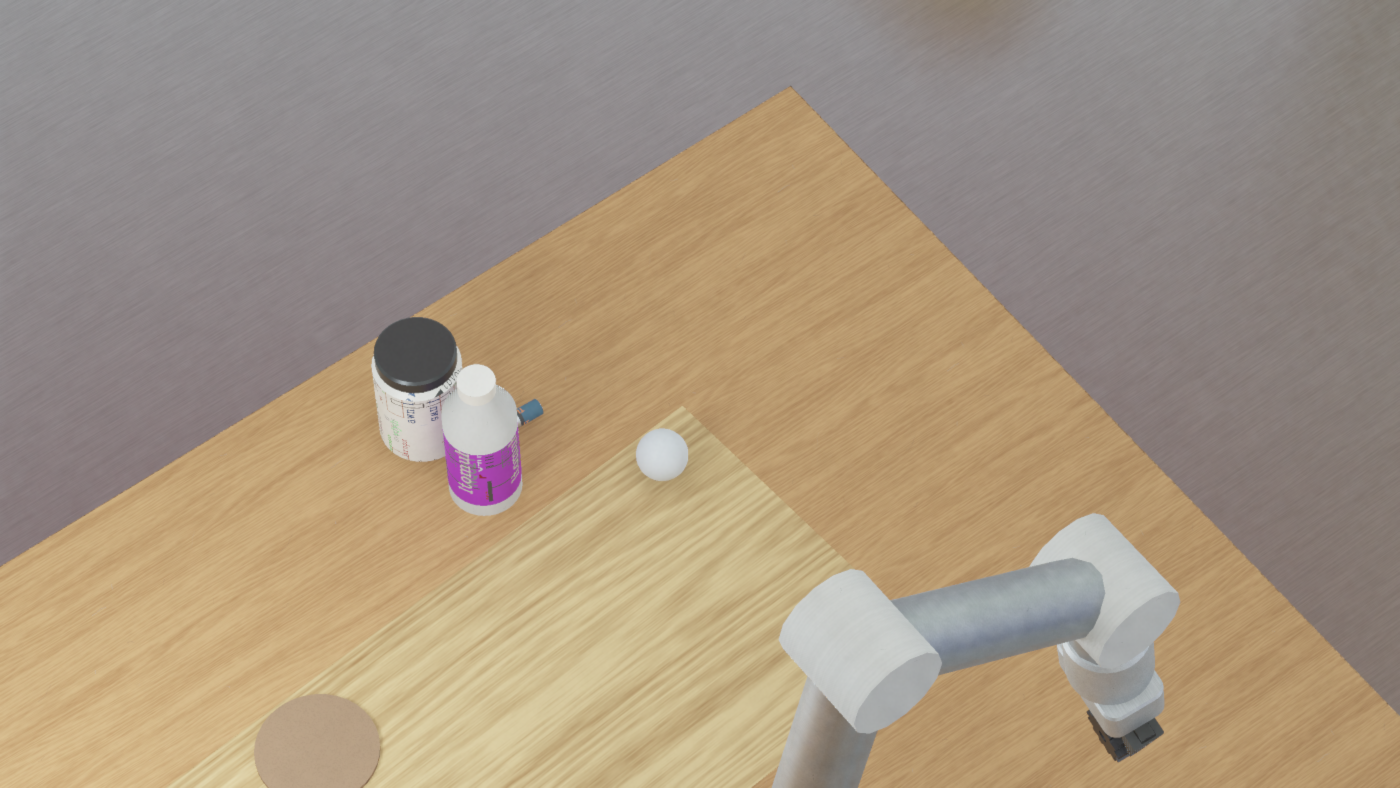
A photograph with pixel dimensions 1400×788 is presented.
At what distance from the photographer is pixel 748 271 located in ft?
11.601

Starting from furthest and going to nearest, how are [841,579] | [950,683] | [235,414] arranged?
[235,414]
[950,683]
[841,579]

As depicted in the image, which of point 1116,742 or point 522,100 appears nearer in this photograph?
point 1116,742

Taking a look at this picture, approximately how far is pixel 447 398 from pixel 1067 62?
60.43 inches

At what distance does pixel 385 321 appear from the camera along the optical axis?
14.812ft

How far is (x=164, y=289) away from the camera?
4.540 m

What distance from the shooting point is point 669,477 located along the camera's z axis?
340.2 centimetres

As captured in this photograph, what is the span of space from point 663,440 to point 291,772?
0.400 metres

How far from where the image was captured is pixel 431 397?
132.10 inches

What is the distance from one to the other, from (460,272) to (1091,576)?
1.797 meters

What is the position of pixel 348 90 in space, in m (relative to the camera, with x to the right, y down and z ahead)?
(-0.387, -0.334, 4.685)

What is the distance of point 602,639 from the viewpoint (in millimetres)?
3342

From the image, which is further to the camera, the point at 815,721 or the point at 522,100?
the point at 522,100

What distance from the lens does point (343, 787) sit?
3.267 m

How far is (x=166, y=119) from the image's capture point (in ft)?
15.304

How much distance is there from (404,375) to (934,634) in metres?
0.735

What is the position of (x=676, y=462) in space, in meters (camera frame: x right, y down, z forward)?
(-0.019, 0.055, 3.395)
